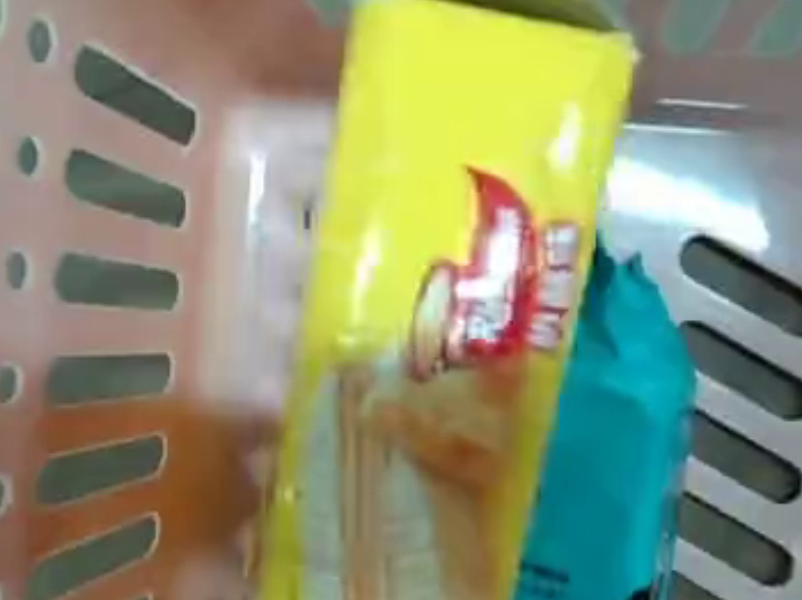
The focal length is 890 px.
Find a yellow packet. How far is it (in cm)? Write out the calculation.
Pixel: (436, 381)
Endpoints: (283, 423), (539, 473)
Apparent size = √((539 − 283)² + (473 − 423)²) = 261 px
True size ≈ 3.0 cm
Depth = focal length × true size / apparent size = 890 × 3.0 / 261 = 10.2 cm
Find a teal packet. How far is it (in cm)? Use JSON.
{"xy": [624, 424], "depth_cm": 14.7}
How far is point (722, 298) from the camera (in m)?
0.190
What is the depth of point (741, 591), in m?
0.191
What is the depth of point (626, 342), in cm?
14.9
